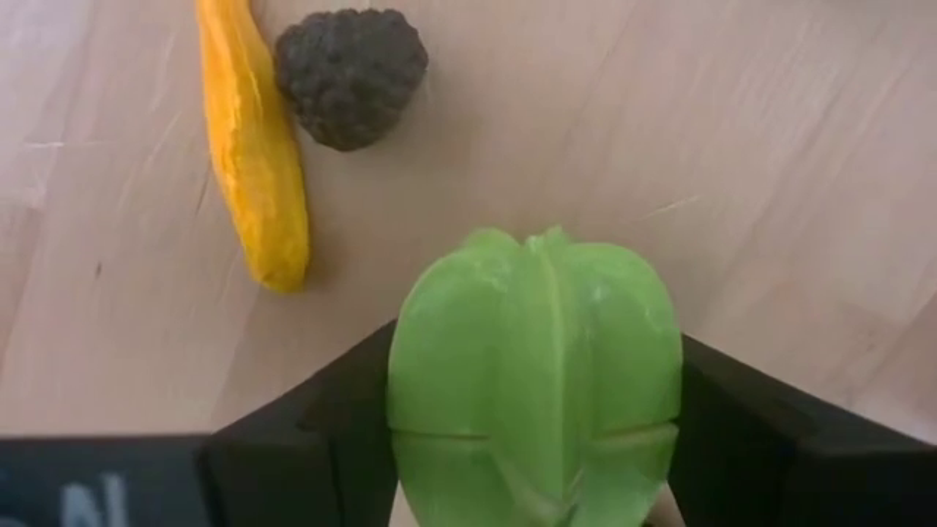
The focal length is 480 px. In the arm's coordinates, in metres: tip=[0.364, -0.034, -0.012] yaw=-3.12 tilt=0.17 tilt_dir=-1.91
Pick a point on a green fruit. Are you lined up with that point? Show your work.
Green fruit: at (535, 372)
Spot straight below the gripper: (512, 341)
Gap right in the picture ≈ -0.002 m
Gap up in the picture ≈ 0.009 m (measured parallel to the ground, though from here the point appears below the landing spot)
Picture right, in the arm's axes = (cos(yaw), sin(yaw)) = (cos(-3.12), sin(-3.12)) = (-1.000, -0.022)
Picture up, in the arm's axes = (-sin(yaw), cos(yaw)) = (0.022, -1.000)
Move = gap right × picture right + gap up × picture up = -0.002 × (-1.000, -0.022) + 0.009 × (0.022, -1.000) = (0.002, -0.009) m
Goal = tip + move = (0.364, -0.034) + (0.002, -0.009) = (0.366, -0.043) m
Length of the move = √(0.002² + (-0.009)²) = 0.009 m
Lined up (within 0.02 m)? 0.009 < 0.02, so yes
